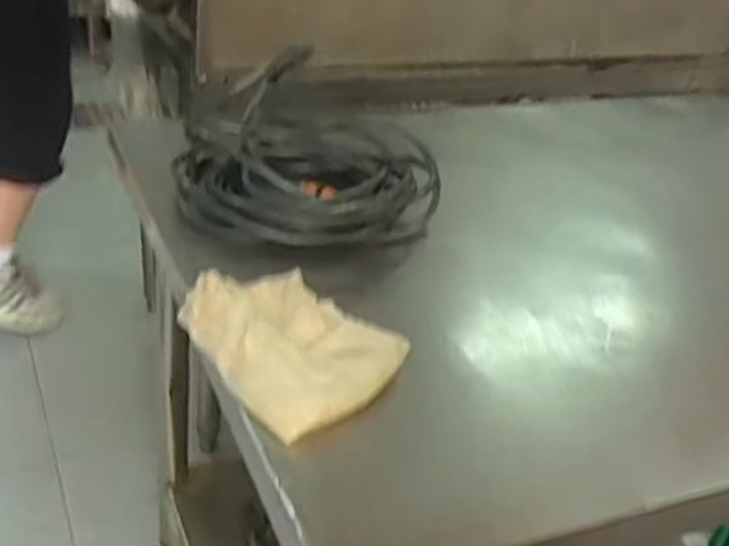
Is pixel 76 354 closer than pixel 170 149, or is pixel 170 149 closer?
pixel 170 149

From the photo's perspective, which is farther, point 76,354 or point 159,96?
point 76,354

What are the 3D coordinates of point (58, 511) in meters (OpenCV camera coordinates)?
(-0.586, 0.456, 1.645)

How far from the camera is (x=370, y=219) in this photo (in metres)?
0.91

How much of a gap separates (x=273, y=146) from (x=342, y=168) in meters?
0.09

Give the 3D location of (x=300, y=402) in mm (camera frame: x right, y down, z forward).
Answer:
(-49, 100, 665)

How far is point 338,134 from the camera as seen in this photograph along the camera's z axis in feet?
3.45

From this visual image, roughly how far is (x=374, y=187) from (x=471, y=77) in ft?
2.12

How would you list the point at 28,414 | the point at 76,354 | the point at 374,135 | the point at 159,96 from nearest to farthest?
1. the point at 374,135
2. the point at 159,96
3. the point at 28,414
4. the point at 76,354

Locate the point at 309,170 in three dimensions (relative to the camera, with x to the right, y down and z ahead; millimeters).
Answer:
(-66, -122, 1030)

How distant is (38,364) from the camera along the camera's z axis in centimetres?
189.9

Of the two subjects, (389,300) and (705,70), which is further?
(705,70)

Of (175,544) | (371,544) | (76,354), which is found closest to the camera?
(371,544)

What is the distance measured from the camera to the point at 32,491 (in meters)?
1.63

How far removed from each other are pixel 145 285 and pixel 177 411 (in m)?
0.81

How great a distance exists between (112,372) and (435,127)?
3.617 feet

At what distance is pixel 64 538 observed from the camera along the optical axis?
163.5cm

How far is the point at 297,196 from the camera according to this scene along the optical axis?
88.8cm

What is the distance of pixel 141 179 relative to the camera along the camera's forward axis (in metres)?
0.94

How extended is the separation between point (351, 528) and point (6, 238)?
1.63m

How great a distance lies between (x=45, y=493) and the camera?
64.73 inches

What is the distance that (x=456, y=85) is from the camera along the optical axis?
1.52 metres

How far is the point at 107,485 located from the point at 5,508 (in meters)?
0.19
